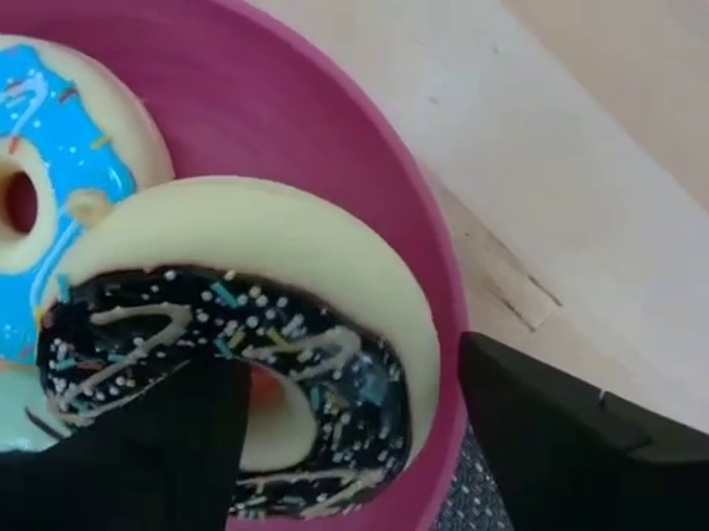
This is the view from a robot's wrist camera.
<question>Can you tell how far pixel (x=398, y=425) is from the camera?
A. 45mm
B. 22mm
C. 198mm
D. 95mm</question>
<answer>D</answer>
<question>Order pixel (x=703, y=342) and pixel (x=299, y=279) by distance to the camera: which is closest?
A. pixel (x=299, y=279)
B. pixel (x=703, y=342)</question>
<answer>A</answer>
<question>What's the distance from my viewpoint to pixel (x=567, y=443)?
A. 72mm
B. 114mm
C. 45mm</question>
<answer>A</answer>
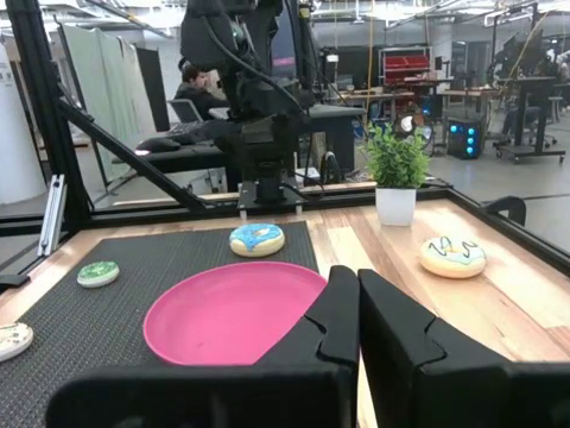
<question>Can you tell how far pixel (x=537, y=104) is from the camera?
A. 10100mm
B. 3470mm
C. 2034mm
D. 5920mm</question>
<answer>B</answer>
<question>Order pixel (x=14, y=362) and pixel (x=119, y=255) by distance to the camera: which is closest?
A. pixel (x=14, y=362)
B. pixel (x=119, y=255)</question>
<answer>A</answer>
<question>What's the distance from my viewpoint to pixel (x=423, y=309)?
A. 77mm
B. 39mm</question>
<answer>A</answer>
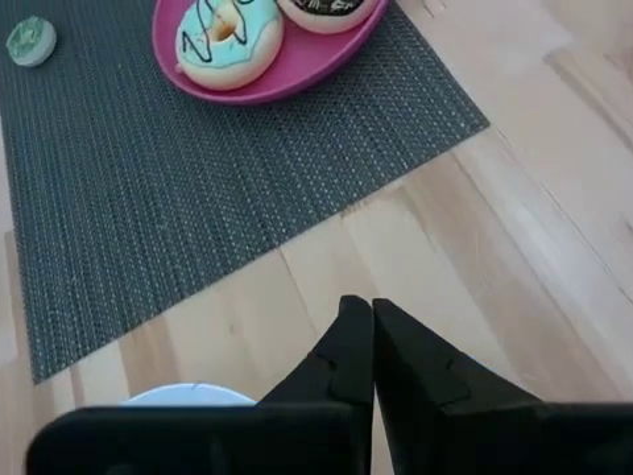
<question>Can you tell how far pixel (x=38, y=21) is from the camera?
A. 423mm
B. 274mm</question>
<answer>A</answer>
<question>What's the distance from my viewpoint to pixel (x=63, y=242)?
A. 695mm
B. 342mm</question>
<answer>B</answer>
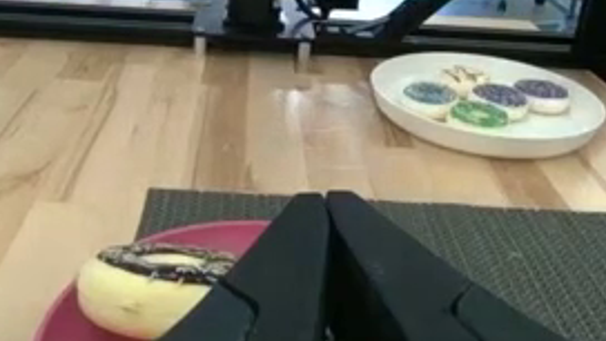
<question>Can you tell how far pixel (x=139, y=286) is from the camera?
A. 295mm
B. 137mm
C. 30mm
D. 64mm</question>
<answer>A</answer>
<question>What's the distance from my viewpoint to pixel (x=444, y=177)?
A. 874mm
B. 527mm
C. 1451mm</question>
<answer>B</answer>
